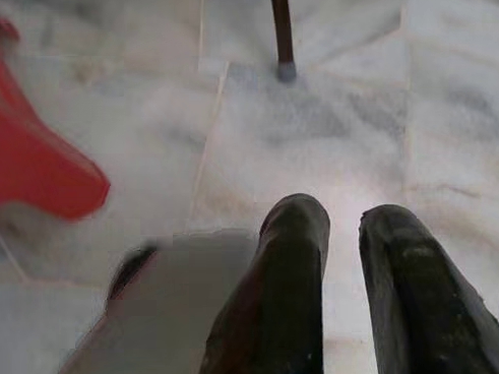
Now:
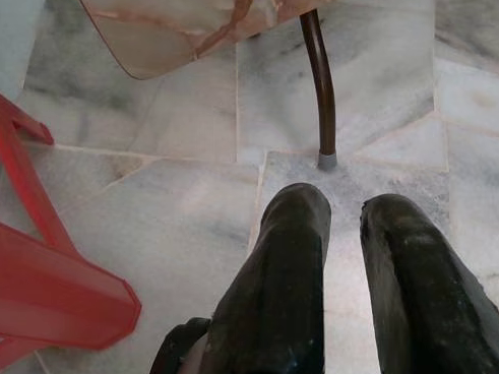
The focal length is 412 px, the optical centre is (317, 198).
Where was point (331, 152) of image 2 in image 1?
[290, 65]
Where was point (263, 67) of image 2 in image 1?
out of view
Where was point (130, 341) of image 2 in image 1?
[88, 231]
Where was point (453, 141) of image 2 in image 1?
[416, 59]
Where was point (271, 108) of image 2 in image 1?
[236, 21]
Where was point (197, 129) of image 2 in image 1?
[161, 39]
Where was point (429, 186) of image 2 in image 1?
[387, 101]
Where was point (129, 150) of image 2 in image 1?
[93, 57]
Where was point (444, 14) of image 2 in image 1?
out of view
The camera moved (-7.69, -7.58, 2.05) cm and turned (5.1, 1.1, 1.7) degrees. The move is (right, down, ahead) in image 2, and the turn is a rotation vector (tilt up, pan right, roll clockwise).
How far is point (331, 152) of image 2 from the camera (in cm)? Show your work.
Match in image 1: (290, 65)
Lens distortion: small
Without the rotation = (290, 65) rotated by (-5.1, -1.1, -1.7) degrees = (279, 105)
Disparity in x = 279 - 331 = -52 px
Pixels from centre = 279 - 317 = -38 px
Depth = (focal length * move right - pixels from centre * move ahead) / disparity = (412 * (-7.69) - (-38) * 2.05) / (-52) = (-3168.28 - (-77.9)) / (-52) = -3090.38 / (-52) = 59.4 cm
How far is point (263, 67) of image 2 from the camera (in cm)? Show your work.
Match in image 1: out of view, so can't triangulate
Depth: about 67.8 cm
